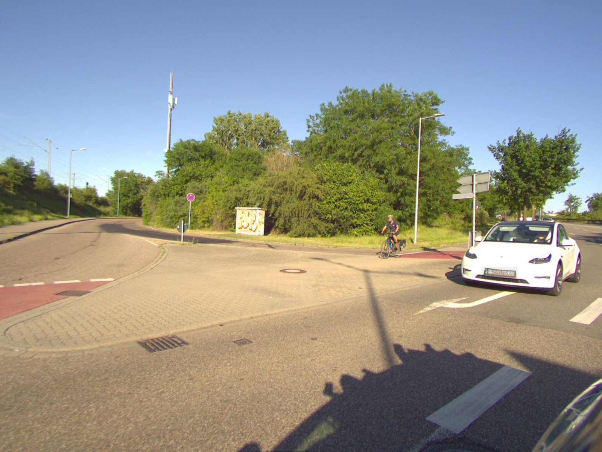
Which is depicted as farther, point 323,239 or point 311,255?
point 323,239

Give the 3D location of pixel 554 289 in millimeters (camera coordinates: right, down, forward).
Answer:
(5446, 1318, 8412)

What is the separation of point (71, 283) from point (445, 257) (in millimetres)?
15000

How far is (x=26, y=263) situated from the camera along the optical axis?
9.62 m

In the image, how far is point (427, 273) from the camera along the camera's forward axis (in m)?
11.1

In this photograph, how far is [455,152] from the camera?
118 ft

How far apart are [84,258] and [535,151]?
94.3ft

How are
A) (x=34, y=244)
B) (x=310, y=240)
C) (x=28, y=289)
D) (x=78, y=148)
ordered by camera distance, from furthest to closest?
(x=78, y=148), (x=310, y=240), (x=34, y=244), (x=28, y=289)

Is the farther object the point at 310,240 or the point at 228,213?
the point at 228,213

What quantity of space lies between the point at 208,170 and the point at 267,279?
1230 inches

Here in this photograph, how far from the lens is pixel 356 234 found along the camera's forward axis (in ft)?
91.7

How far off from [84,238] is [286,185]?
14.5 metres

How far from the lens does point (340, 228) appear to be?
28883mm

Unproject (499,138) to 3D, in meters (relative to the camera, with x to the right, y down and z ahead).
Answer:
(14.50, -6.14, 28.18)

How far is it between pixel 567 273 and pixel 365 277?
447cm

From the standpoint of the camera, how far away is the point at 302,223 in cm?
2778

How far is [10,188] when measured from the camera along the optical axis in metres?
41.7

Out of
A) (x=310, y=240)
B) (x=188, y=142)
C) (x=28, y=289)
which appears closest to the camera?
(x=28, y=289)

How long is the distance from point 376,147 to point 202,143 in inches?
792

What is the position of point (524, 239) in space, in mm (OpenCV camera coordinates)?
(5636, 331, 9798)

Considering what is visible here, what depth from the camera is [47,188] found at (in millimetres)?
56028

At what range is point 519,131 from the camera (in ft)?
92.0

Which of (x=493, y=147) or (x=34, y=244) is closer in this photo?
(x=34, y=244)
